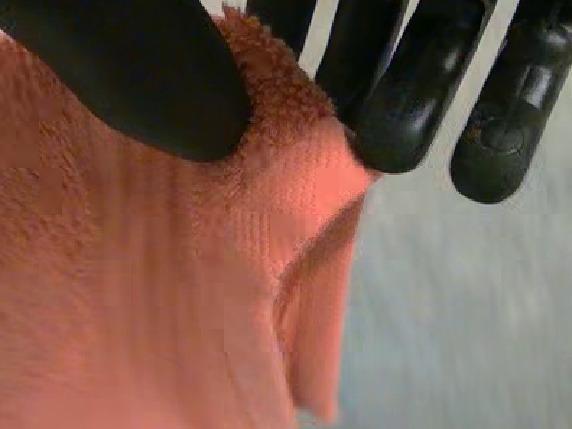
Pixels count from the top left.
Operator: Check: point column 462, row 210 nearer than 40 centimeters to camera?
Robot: No.
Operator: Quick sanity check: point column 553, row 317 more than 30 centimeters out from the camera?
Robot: Yes.
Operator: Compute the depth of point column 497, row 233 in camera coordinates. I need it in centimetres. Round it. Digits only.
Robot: 61
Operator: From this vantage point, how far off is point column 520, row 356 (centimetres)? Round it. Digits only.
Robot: 67
